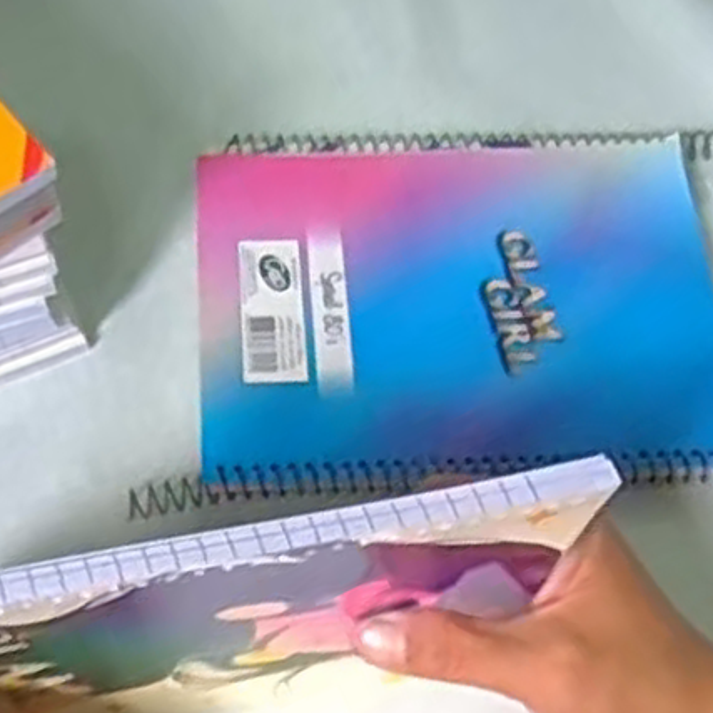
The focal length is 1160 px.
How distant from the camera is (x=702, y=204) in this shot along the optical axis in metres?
0.48

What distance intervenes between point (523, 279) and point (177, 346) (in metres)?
0.14

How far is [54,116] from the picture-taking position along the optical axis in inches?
19.38

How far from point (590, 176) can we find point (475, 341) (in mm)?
96

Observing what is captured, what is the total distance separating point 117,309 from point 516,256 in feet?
0.51

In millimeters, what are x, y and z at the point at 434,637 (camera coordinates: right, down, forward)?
(22, 77, 313)

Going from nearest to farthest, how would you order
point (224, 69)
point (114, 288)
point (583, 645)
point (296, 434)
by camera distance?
1. point (583, 645)
2. point (296, 434)
3. point (114, 288)
4. point (224, 69)

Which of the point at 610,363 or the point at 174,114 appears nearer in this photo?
the point at 610,363

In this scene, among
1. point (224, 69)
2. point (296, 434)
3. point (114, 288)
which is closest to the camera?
point (296, 434)

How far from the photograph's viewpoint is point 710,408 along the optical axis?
42.5 cm

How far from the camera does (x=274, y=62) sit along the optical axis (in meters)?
0.52

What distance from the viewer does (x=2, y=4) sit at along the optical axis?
1.705 ft

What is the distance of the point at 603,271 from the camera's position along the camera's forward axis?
458mm

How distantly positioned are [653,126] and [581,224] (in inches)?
2.79

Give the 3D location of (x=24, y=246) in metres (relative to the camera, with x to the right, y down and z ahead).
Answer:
(-0.113, -0.037, 0.395)

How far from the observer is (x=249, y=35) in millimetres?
529

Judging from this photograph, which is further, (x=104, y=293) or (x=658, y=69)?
(x=658, y=69)

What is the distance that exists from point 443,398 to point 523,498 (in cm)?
16.4

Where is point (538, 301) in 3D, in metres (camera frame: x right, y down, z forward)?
(0.069, -0.021, 0.450)

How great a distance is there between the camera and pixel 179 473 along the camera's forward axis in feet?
1.35

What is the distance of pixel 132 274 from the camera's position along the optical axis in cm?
46.0

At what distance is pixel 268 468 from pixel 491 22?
0.25 metres

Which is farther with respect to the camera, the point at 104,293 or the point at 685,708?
the point at 104,293
